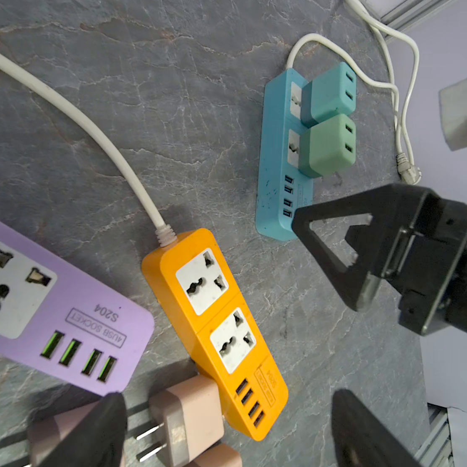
Left or right: which way does the green plug at (328, 140) travel to reach the orange socket strip at (186, 270) in this shot?
1: right
2: left
2
Take the green plug at (328, 140) as the reference point: in the frame, is the orange socket strip at (186, 270) up or down from it?
1: down
2: up
1
Tell me whether the blue socket block at (283, 186) is left or right of the orange socket strip at (186, 270) in the image.
1: left
2: right
2
I'm curious, is the orange socket strip at (186, 270) narrower than 1in?
1: Yes
2: No
2
Regarding the picture, is the blue socket block at (283, 186) down or up from the orange socket strip at (186, 270)?
1: down
2: up
2
Does the green plug at (328, 140) span more than 0.85in in width?
1: Yes
2: No
1
